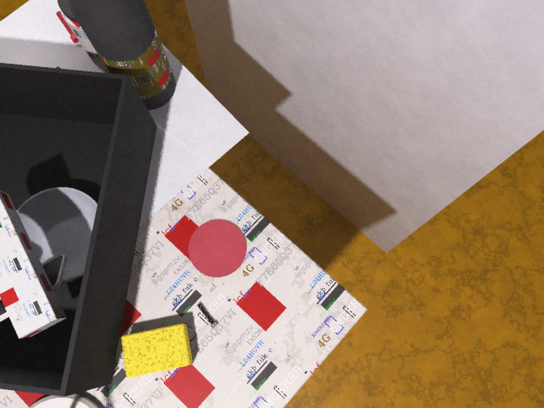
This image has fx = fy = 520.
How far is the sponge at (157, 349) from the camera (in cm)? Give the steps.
Actual span ~ 9.1 cm
Endpoints: (124, 356), (189, 343)
Apparent span = sqrt((189 - 124)**2 + (356 - 343)**2) = 66 px
Distance from the camera = focal length * actual span / apparent span = 520 * 9.1 / 66 = 71.7 cm
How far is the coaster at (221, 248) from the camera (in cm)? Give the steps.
Actual span ~ 8.7 cm
Endpoints: (189, 248), (246, 248)
Apparent span = 246 - 189 = 57 px
Distance from the camera = focal length * actual span / apparent span = 520 * 8.7 / 57 = 79.4 cm
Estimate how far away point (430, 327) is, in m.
1.634
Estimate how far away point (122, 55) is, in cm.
69.4
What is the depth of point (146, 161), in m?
0.812
